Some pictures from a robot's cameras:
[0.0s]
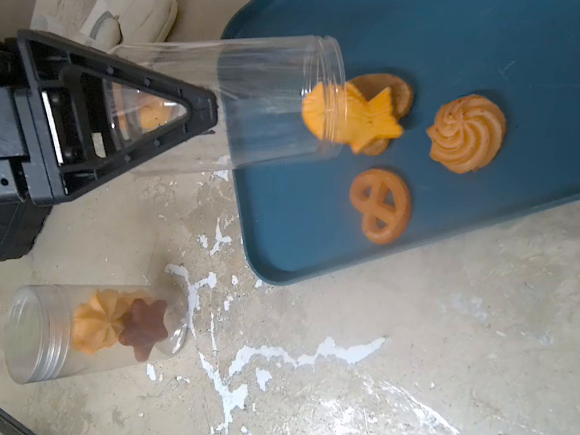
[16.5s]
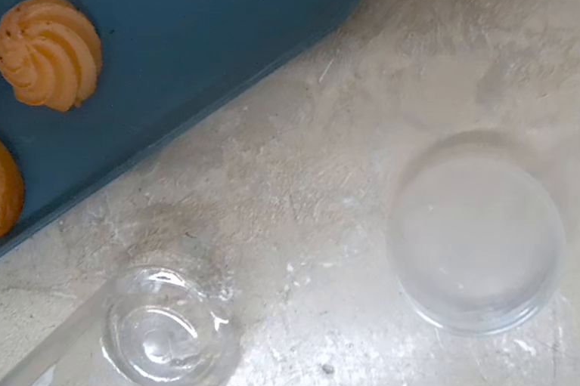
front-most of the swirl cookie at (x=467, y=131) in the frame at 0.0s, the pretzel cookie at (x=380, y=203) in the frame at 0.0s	swirl cookie
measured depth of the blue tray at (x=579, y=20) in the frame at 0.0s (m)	0.20
